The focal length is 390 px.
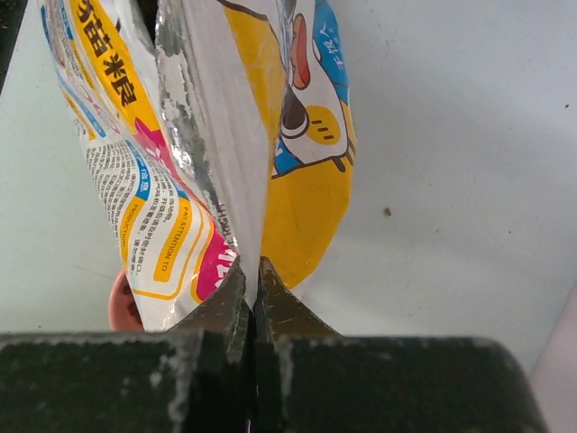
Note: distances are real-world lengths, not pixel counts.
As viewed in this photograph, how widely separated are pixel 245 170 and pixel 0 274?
317 millimetres

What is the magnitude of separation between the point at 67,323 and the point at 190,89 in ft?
1.077

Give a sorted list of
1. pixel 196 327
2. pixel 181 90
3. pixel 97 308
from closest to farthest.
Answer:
pixel 196 327, pixel 181 90, pixel 97 308

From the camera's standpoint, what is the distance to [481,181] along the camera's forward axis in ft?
1.552

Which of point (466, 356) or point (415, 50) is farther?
point (415, 50)

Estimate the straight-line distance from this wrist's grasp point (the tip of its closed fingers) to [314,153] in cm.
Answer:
7.0

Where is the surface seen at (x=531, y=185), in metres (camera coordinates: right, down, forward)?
(0.297, -0.038, 0.501)

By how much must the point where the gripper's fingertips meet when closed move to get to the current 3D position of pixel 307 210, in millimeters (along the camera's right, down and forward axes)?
(22, -20, 37)

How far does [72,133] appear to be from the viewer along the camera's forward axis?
12.44 inches

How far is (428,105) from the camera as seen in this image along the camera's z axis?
428 millimetres

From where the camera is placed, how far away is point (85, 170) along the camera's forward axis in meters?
0.325

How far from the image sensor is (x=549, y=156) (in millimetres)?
500

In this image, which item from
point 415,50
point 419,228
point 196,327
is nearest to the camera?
point 196,327

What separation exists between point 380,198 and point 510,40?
227mm

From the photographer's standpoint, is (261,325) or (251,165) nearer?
(261,325)

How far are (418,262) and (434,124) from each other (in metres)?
0.156

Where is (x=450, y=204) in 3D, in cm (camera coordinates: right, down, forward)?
(18.6, -1.4, 46.5)

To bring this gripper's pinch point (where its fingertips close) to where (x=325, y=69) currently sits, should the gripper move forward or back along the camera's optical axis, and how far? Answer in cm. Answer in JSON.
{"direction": "forward", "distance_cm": 6.2}

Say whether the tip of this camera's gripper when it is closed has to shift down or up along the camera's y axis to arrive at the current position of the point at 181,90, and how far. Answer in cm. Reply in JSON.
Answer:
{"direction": "up", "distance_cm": 5.4}

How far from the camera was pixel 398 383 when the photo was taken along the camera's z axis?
33 mm

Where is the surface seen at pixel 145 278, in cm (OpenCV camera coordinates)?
(-6.1, 2.6, 16.0)

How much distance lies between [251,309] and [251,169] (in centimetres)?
4.8

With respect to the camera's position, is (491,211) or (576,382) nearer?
(491,211)

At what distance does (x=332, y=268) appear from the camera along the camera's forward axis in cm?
42.9

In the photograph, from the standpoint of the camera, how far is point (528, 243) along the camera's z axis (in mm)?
519

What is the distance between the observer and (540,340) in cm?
56.6

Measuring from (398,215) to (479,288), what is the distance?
162mm
